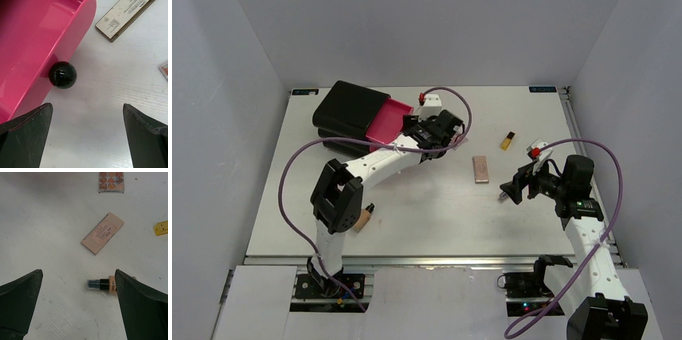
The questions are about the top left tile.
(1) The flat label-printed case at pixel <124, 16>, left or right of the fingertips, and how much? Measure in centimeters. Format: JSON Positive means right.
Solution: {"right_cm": 6.9}
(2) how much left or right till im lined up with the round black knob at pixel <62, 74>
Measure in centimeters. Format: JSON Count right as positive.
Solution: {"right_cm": -2.3}
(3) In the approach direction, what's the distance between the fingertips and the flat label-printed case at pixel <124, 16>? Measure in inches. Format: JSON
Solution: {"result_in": 8.5}
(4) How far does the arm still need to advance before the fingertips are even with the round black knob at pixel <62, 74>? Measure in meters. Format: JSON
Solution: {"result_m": 0.017}
